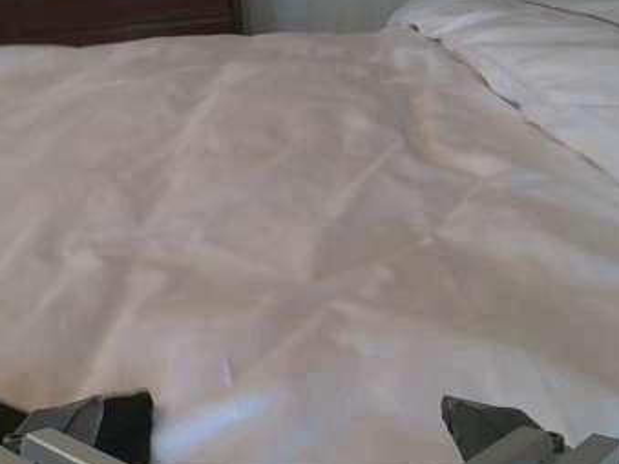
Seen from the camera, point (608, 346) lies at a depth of 411 mm.
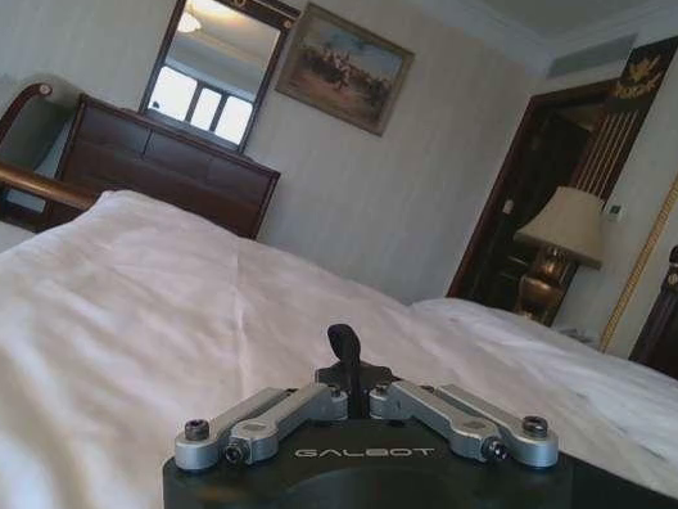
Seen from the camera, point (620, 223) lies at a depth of 2562 mm.
